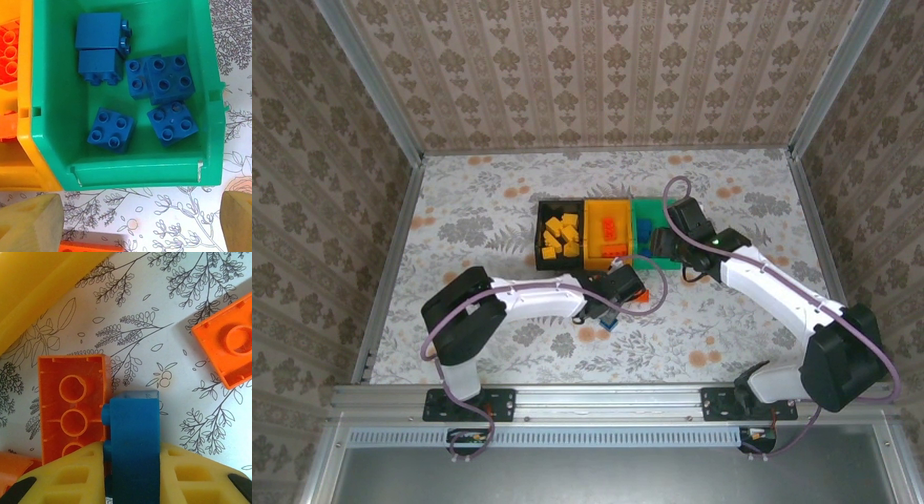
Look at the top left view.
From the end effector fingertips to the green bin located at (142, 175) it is one hundred millimetres.
